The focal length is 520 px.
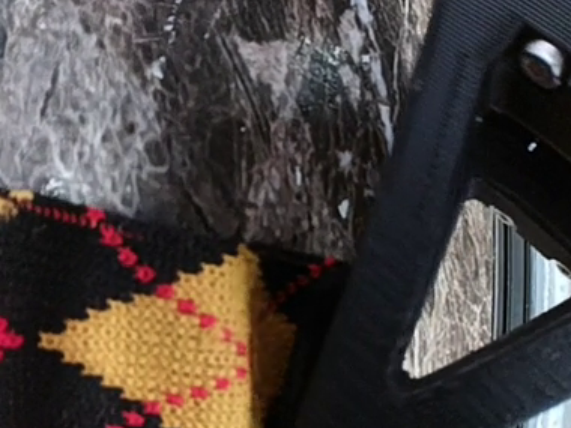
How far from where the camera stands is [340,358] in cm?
6.9

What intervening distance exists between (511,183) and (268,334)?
0.164 feet

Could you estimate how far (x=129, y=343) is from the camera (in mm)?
64

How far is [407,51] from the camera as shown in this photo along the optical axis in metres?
0.146

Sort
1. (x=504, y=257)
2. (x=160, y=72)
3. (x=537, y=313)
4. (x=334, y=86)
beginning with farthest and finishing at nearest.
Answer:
(x=537, y=313) > (x=504, y=257) > (x=334, y=86) > (x=160, y=72)

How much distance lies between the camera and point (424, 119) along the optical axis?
65mm

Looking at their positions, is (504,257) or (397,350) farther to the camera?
(504,257)

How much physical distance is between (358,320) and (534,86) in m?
0.041

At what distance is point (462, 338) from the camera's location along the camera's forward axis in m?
0.158

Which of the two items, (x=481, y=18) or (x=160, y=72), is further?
(x=160, y=72)

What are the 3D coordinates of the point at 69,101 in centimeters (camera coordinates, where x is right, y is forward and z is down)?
(-3.1, 6.9, -1.7)

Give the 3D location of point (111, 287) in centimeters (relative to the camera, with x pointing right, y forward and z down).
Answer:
(-2.3, 6.4, 0.9)

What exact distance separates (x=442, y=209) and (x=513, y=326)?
0.521ft

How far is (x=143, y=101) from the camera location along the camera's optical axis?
0.257 feet

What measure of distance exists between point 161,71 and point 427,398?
0.211ft

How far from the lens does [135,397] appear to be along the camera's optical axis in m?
0.063

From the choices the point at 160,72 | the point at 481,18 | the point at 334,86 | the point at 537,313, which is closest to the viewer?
the point at 481,18

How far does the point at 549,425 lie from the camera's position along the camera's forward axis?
232mm

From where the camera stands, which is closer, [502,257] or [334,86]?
[334,86]

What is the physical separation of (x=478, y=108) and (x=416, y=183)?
0.043ft

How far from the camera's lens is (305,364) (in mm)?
83

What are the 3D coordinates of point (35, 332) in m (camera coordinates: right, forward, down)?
(-0.030, 0.056, 0.014)
